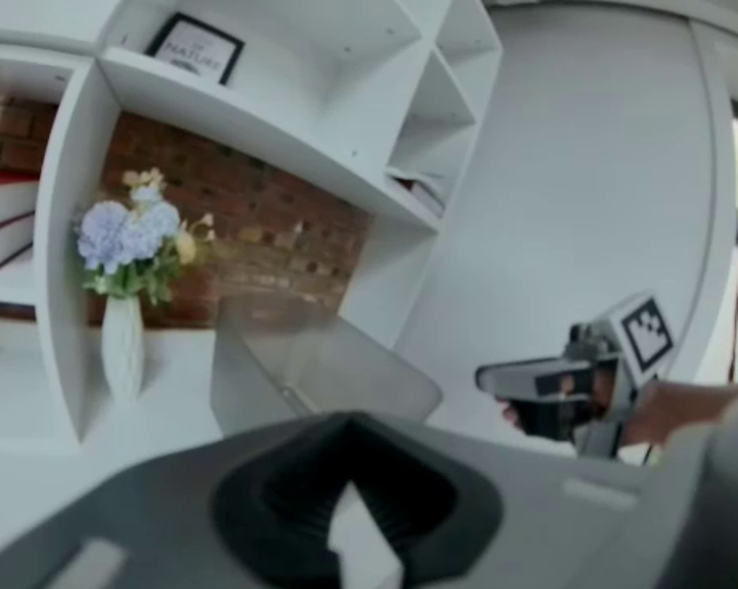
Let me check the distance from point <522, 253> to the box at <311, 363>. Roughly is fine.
0.78 metres.
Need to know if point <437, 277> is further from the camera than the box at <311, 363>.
Yes.
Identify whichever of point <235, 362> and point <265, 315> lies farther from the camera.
Point <265, 315>.
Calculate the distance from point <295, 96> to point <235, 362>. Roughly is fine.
0.56 metres.
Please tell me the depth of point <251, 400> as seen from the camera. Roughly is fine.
0.26 metres.
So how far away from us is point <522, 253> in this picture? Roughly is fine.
0.77 metres.
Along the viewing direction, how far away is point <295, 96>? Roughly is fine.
0.43 metres.
